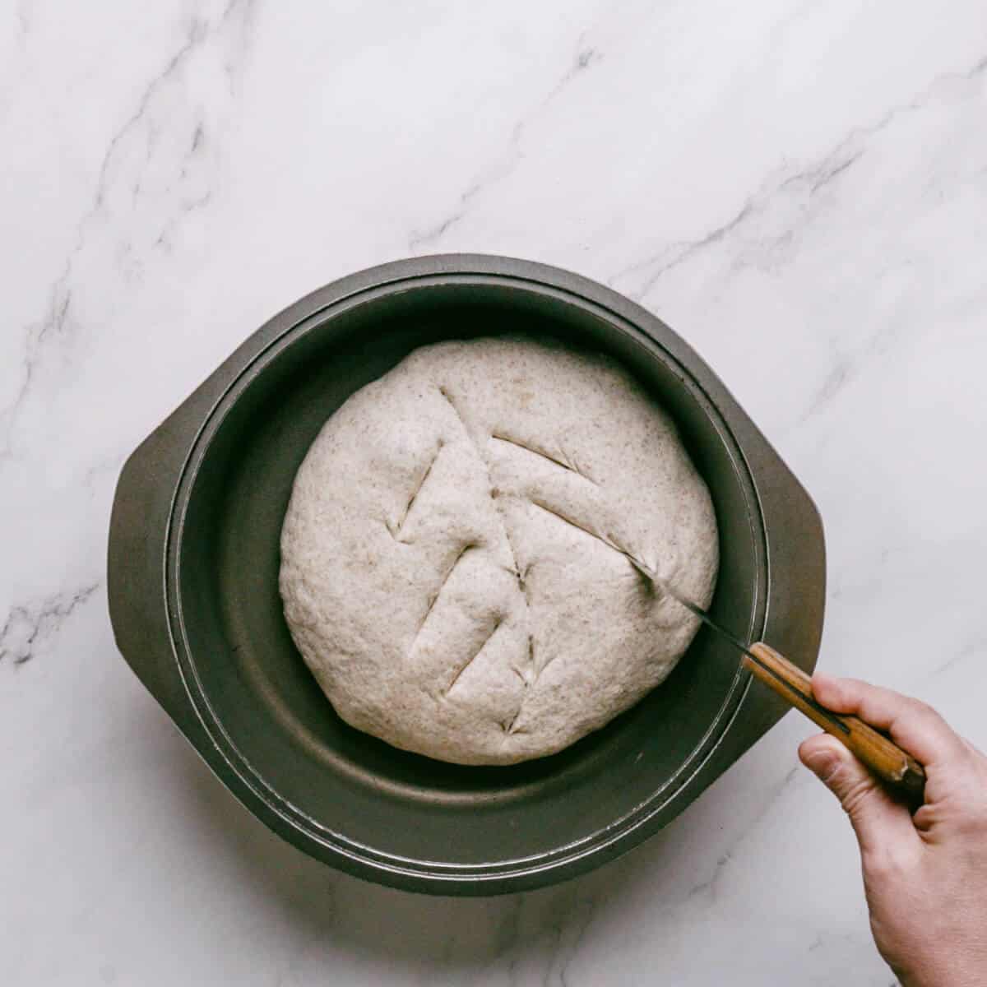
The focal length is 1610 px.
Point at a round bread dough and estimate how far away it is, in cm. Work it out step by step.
Position in the image: (493, 549)
Opposite edges: (325, 692), (660, 410)
Span in pixels = √((660 − 325)² + (692 − 410)²) = 438 px
Physical span ≈ 21.0 cm
Depth = focal length × physical span / span in pixels = 1610 × 21.0 / 438 = 77.2 cm
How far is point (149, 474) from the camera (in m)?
0.75
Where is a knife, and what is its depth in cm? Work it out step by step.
Position in the image: (809, 706)
Opposite edges: (626, 554), (922, 791)
Span in pixels = √((922 − 626)² + (791 − 554)²) = 379 px
Physical span ≈ 15.6 cm
Depth = focal length × physical span / span in pixels = 1610 × 15.6 / 379 = 66.3 cm
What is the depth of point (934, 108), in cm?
82.7
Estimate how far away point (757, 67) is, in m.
0.82
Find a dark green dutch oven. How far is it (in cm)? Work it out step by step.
Position in the image: (262, 674)
Opposite edges: (114, 516), (810, 669)
Span in pixels = √((810 − 114)² + (669 − 516)²) = 713 px
Physical span ≈ 33.7 cm
Depth = focal length × physical span / span in pixels = 1610 × 33.7 / 713 = 76.1 cm
